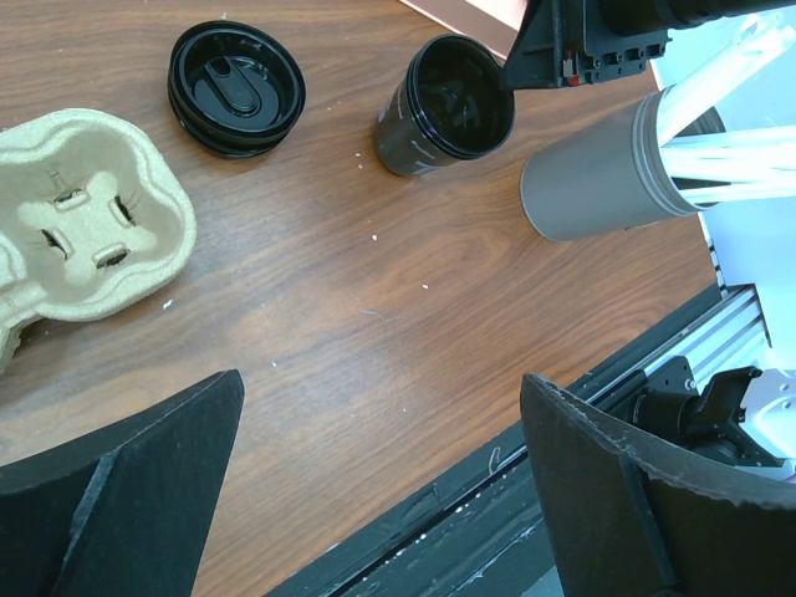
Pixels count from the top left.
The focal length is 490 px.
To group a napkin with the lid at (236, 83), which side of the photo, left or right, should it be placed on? Left.
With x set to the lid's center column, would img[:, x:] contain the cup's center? Yes.
